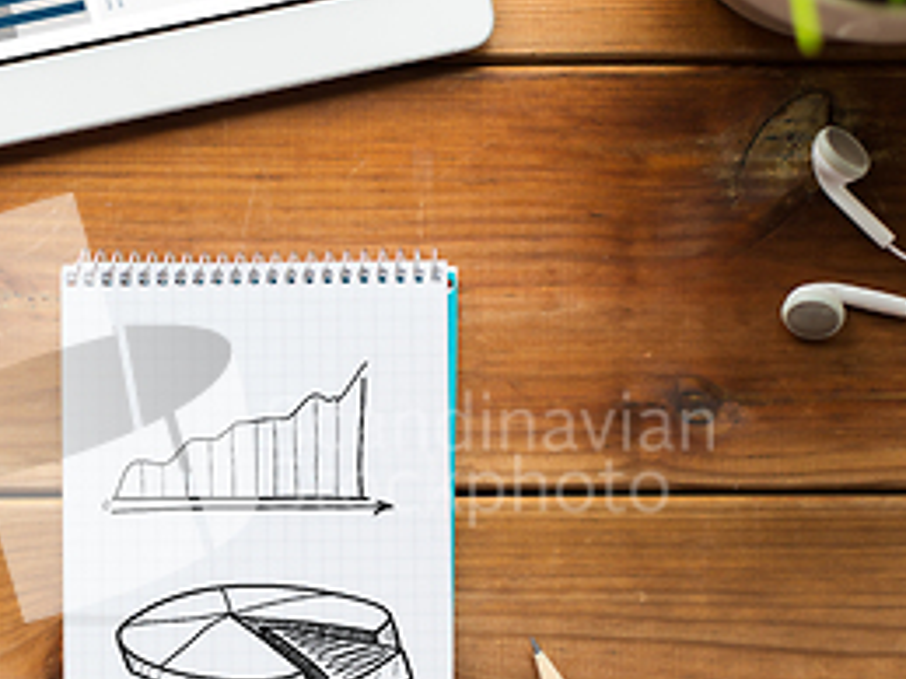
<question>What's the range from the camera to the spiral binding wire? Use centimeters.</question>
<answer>39.3</answer>
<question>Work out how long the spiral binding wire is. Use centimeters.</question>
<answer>10.3</answer>
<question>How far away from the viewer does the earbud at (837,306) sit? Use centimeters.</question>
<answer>38.6</answer>
